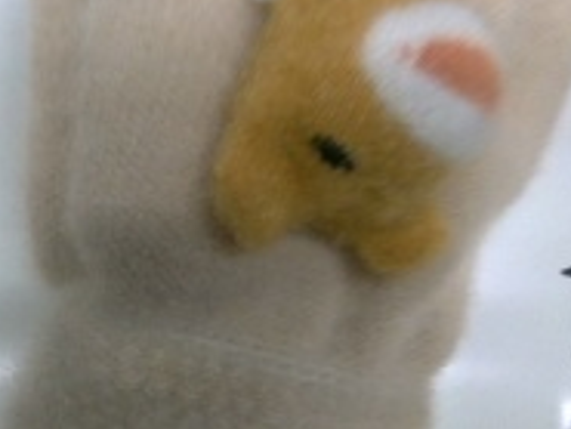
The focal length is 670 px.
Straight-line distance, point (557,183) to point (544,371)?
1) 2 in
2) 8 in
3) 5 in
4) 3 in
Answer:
1
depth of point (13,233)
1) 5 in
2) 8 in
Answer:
1
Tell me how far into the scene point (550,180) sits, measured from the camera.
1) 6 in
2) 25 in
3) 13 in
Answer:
1
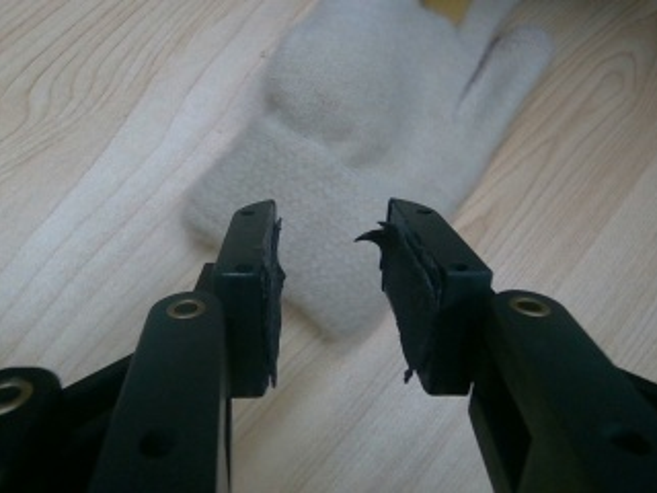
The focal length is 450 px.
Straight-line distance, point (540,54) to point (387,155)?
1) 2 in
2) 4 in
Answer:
2
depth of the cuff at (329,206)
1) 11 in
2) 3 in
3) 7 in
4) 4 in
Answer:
3
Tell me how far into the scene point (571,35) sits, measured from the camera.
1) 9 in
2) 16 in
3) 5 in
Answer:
1
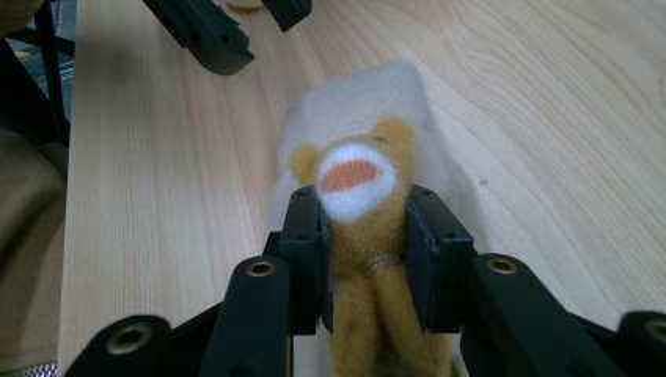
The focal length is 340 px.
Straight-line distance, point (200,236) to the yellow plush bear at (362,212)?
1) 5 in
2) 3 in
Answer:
1
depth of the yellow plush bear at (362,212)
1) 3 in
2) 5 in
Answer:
1
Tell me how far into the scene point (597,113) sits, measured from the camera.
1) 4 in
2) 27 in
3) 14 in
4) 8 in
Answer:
4
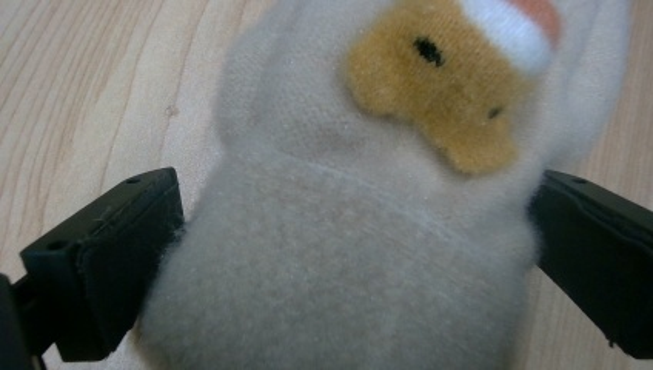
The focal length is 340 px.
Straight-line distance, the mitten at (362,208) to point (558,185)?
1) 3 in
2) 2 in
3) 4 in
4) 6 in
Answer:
2
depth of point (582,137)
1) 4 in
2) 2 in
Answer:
1
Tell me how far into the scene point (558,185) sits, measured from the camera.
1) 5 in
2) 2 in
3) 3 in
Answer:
3
